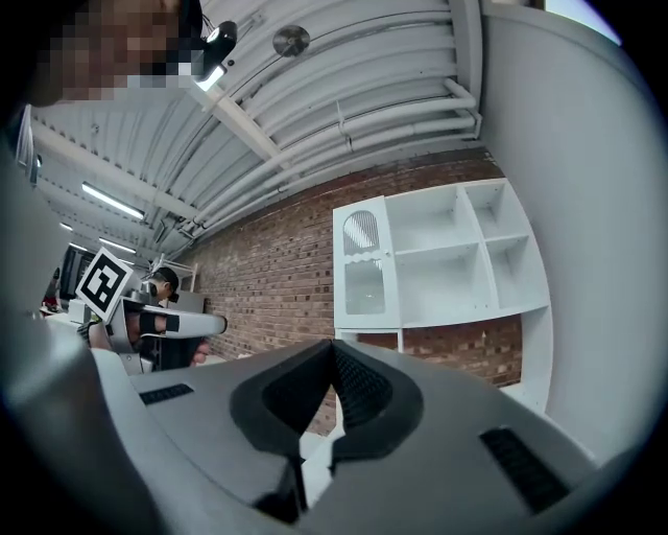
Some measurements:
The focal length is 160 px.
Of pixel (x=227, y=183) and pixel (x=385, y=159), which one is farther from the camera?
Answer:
Pixel (x=227, y=183).
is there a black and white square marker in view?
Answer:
yes, there's one on the left side.
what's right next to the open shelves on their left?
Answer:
a white door with a clear arched panel
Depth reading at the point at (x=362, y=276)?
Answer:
71.0 cm.
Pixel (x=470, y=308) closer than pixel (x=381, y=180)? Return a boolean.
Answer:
True
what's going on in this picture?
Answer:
a gripper's-eye fisheye view of a room with a white shelved cabinet by a brick wall, pipes along the ceiling and people off to the left.
